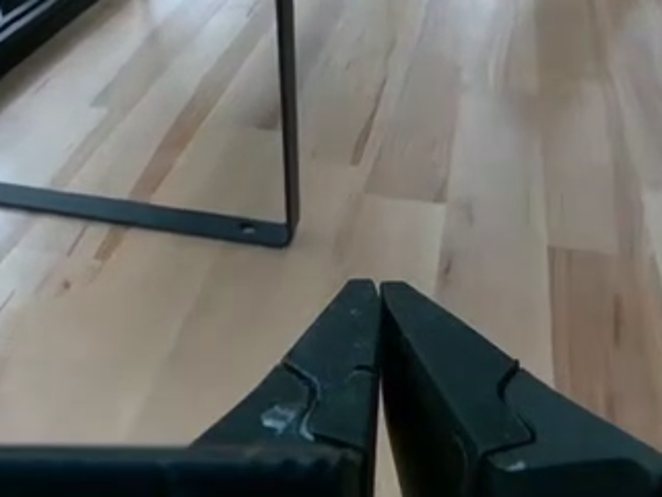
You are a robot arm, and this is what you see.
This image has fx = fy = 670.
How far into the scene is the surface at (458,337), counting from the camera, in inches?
3.3 inches.
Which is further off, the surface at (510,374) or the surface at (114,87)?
The surface at (114,87).
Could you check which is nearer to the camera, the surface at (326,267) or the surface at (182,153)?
The surface at (326,267).
